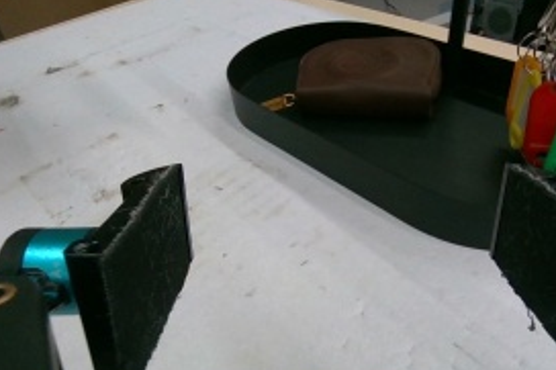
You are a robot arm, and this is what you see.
Query: For a 7.8 in opening, is the brown pouch at pixel (371, 78) narrow enough?
Result: yep
Query: Could you estimate how far the brown pouch at pixel (371, 78) is from the camera, in inches?
Result: 12.5
